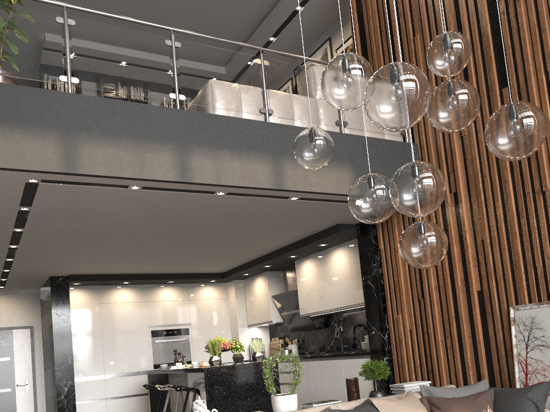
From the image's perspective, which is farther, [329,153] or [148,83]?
[148,83]

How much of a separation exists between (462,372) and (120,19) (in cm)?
430

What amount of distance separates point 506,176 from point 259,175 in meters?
2.14

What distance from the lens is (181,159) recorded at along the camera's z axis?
170 inches

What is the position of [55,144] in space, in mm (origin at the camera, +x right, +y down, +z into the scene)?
(-1543, -422, 3866)

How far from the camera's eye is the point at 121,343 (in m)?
8.20

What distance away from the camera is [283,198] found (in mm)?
5022

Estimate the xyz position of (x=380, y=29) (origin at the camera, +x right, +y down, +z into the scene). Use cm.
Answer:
(118, -194, 642)

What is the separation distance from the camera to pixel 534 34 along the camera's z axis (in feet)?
15.3

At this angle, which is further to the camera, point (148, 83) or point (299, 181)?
point (299, 181)

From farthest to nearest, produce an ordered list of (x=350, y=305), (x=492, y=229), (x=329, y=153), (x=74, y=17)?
1. (x=350, y=305)
2. (x=492, y=229)
3. (x=74, y=17)
4. (x=329, y=153)

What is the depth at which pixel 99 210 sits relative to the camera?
15.8ft

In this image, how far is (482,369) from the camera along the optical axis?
4.72 metres

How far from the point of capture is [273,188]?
468 cm

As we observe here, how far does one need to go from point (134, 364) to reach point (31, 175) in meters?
5.17

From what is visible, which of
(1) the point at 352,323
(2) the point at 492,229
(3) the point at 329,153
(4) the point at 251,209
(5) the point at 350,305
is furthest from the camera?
(1) the point at 352,323

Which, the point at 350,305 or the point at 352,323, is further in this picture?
the point at 352,323

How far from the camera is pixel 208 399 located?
544cm

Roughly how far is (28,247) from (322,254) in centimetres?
362

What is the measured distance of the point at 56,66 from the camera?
4.13 meters

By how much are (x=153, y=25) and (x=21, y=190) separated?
170cm

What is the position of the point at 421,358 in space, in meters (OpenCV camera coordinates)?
(1.53, 1.58, 5.40)

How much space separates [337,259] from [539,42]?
130 inches
